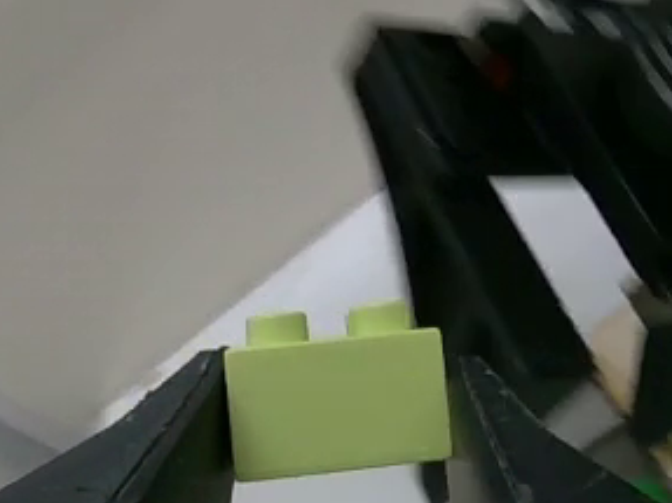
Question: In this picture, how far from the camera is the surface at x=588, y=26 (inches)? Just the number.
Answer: 9.1

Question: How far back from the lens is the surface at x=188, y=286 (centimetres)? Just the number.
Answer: 72.0

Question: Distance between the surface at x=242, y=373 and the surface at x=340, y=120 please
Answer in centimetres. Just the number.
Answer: 53.1

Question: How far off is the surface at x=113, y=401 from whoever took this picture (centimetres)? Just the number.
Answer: 78.2

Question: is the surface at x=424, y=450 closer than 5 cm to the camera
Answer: No

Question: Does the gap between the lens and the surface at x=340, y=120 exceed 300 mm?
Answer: Yes

